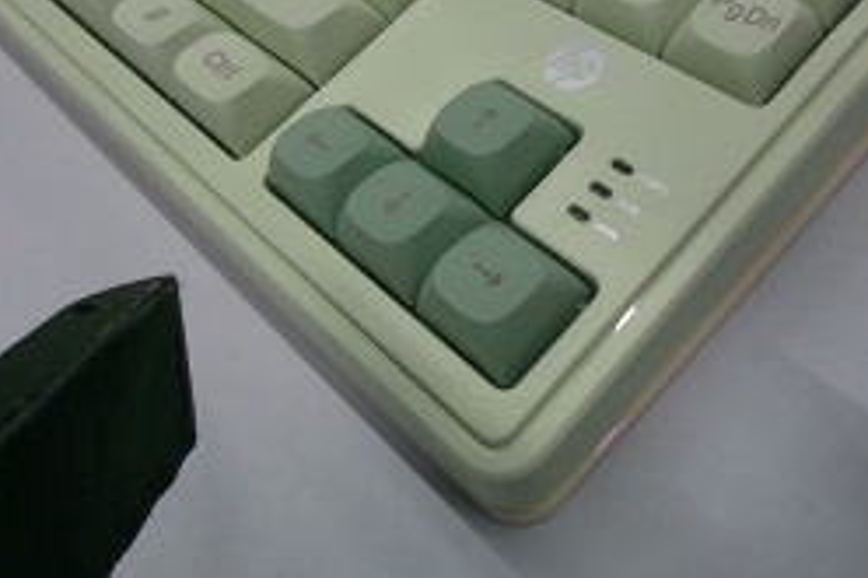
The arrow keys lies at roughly 110 millimeters from the camera.
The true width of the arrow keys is 17 millimeters.
